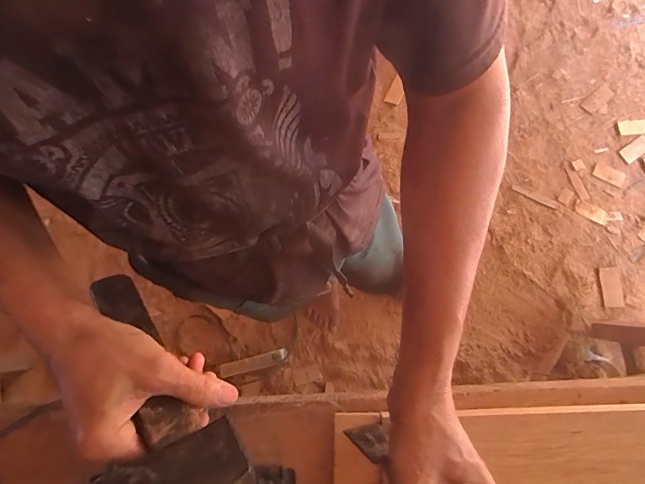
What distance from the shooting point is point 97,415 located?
0.911 ft

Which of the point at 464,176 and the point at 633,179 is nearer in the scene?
the point at 464,176

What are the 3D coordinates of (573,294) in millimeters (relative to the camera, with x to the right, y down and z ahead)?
(774, 161, 1107)

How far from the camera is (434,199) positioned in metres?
0.29

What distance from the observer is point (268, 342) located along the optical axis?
1.23m

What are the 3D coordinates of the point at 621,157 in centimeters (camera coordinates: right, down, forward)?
(102.0, -28.6, 120.8)

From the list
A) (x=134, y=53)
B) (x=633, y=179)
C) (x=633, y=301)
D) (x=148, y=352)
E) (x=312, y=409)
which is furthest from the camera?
(x=633, y=179)

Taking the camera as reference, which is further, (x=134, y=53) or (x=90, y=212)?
(x=90, y=212)

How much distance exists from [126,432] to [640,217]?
1471mm

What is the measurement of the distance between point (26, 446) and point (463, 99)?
62.7 cm

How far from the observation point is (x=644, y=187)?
1171 millimetres

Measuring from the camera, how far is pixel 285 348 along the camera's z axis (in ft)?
3.98

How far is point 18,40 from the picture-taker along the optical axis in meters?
0.17

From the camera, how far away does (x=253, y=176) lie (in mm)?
257

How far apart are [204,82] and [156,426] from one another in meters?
0.25

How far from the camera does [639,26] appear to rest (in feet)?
4.30

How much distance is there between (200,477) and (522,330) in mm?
1130

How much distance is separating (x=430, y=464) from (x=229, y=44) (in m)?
0.28

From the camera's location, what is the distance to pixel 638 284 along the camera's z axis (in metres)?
1.07

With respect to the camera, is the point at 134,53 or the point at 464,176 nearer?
the point at 134,53

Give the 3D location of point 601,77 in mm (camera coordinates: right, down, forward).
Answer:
(1005, -590, 1282)

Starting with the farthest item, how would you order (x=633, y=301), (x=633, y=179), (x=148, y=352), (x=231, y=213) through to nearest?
(x=633, y=179) → (x=633, y=301) → (x=148, y=352) → (x=231, y=213)

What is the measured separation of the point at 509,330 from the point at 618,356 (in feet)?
1.00
